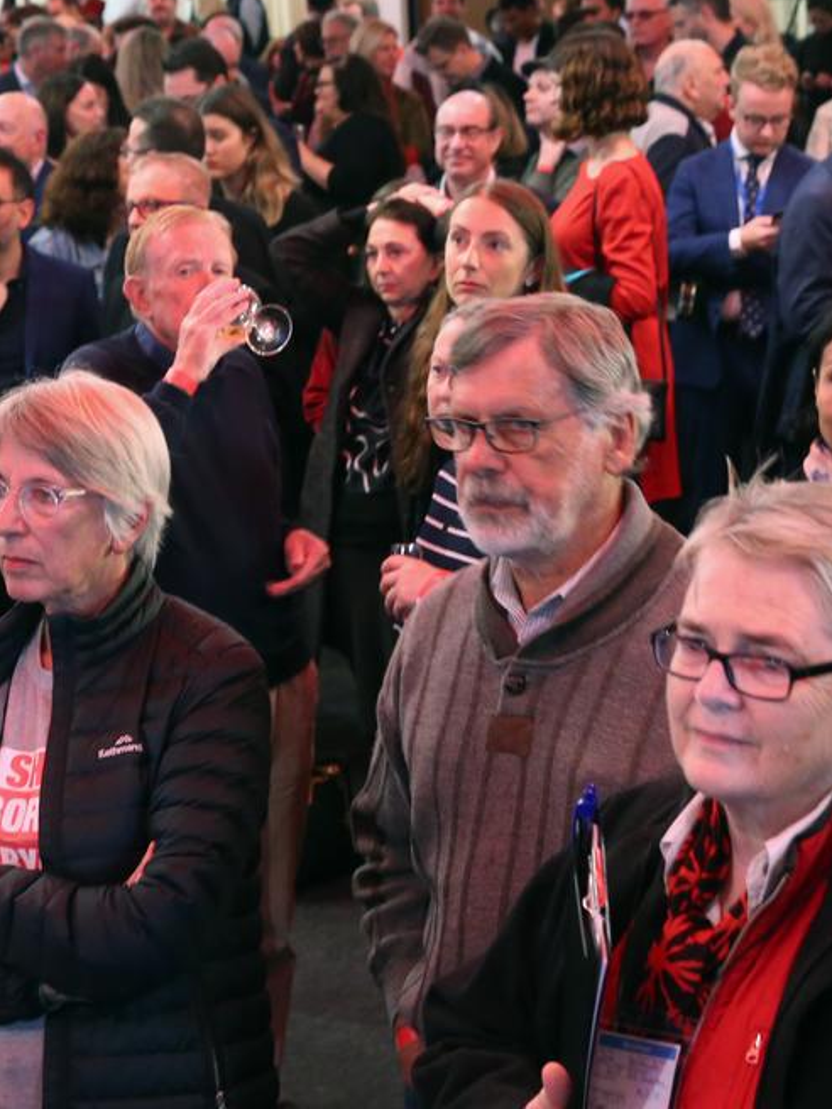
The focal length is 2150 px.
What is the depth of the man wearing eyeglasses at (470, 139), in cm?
537.9
